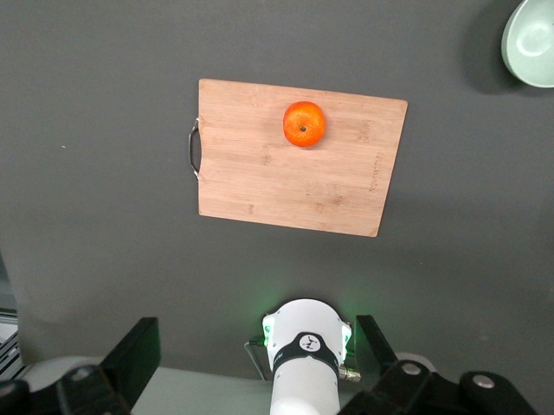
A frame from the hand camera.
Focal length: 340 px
Up or down relative to the camera picture to get the arm pointing at the orange? The gripper should go up.
Please find the distance between the wooden cutting board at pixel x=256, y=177 and the gripper's fingertips. The gap is 44.0 cm.
How far forward must the end effector still travel before its fingertips draw level with the orange? About 33.8 cm, forward only.
Would lining up on the orange mean heading right? Yes.
